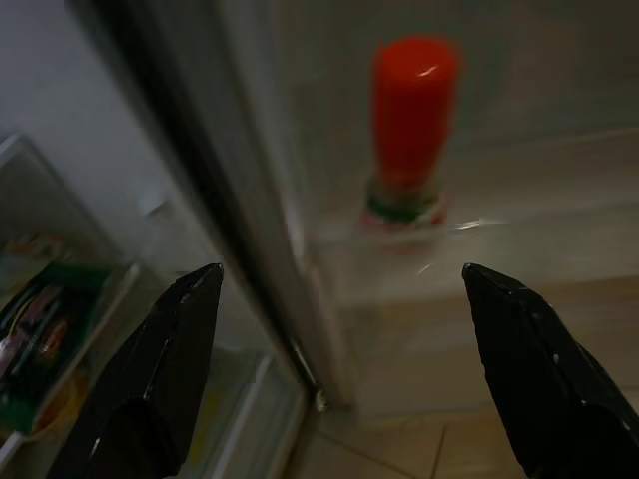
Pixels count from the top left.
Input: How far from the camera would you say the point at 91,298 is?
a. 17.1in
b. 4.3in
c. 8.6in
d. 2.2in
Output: a
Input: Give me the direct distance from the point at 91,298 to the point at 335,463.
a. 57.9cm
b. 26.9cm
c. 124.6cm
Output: a
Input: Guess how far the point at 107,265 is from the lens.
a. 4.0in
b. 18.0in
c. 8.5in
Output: b
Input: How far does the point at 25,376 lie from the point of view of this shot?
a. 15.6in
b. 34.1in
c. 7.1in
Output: a
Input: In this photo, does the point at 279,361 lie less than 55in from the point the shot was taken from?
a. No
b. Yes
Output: b
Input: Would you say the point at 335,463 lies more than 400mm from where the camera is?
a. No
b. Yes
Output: b
